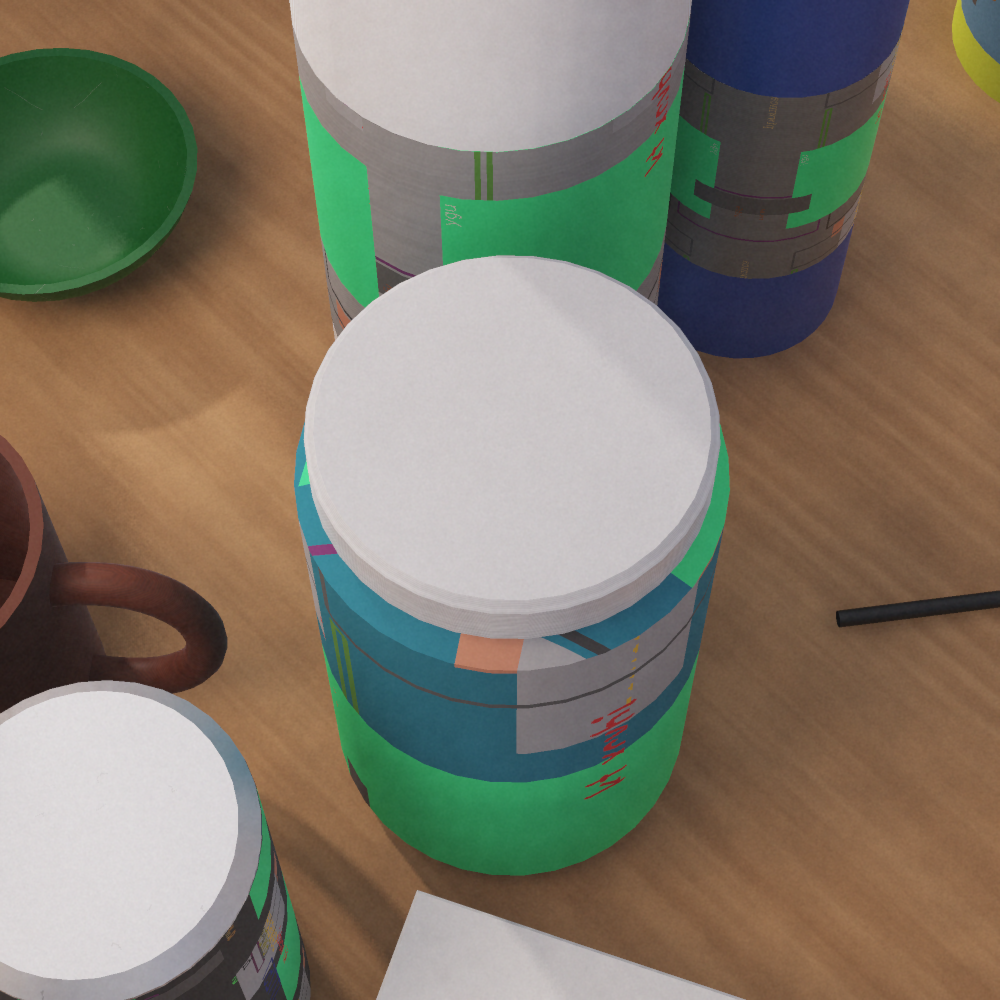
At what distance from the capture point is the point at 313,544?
412 millimetres

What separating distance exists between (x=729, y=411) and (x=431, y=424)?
0.195 metres

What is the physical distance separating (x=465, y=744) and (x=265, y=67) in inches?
11.20

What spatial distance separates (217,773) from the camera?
1.311 feet

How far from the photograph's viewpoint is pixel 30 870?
0.390 metres

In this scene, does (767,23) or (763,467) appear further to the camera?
(763,467)

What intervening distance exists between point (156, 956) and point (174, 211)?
26.0 cm

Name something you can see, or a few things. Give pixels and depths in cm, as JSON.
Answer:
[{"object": "jar", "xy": [511, 555], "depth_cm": 38.9}]

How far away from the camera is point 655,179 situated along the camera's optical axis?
18.65 inches

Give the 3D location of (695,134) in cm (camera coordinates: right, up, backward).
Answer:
(4.9, 9.1, -51.2)

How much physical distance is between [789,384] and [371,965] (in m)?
0.202

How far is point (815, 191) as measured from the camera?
20.62 inches

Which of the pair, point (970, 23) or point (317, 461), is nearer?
point (317, 461)

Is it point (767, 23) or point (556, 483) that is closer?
point (556, 483)

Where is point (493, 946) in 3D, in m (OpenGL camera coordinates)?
(-0.001, -0.098, -0.452)

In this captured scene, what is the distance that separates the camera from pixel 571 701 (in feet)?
1.369

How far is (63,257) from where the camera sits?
1.974 ft

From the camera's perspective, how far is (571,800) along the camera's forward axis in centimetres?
46.9
